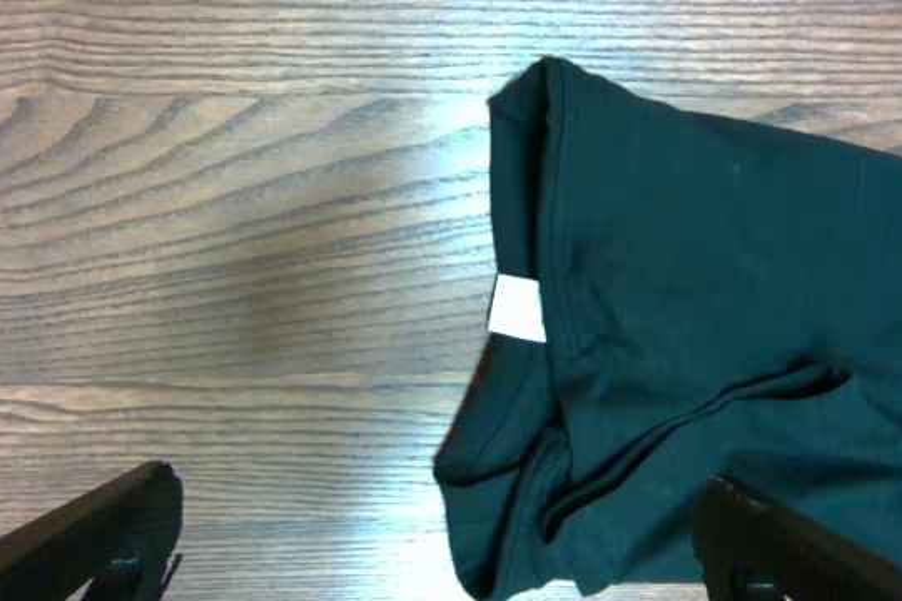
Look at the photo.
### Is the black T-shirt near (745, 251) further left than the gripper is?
No.

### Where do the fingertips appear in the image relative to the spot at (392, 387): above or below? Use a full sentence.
The fingertips appear below the spot at (392, 387) in the image.

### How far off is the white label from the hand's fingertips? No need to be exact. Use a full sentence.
The gap from the gripper tips to the white label is around 15 centimeters.

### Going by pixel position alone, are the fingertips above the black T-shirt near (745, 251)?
No.

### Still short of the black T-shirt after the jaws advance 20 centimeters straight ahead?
No.

